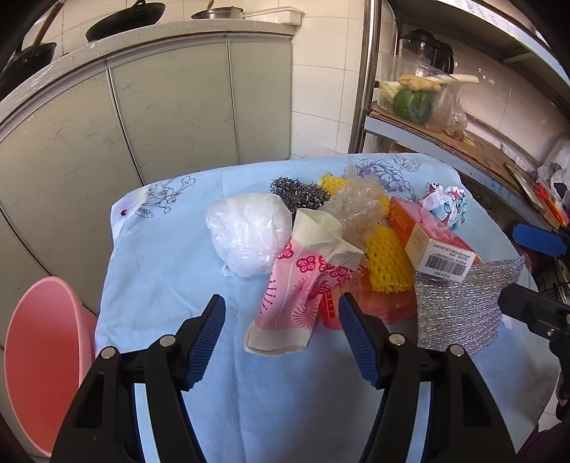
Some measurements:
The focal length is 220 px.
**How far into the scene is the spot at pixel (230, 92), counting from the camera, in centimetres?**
Maybe 61.7 centimetres.

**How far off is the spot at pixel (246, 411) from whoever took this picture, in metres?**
0.111 metres.

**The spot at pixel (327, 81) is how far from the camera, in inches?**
It's 29.4 inches away.

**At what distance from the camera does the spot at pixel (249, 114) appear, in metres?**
I'd say 0.752 metres.

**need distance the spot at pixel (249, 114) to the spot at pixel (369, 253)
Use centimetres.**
Straight line: 80.3 centimetres.

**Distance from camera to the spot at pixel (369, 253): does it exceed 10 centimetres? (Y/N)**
Y

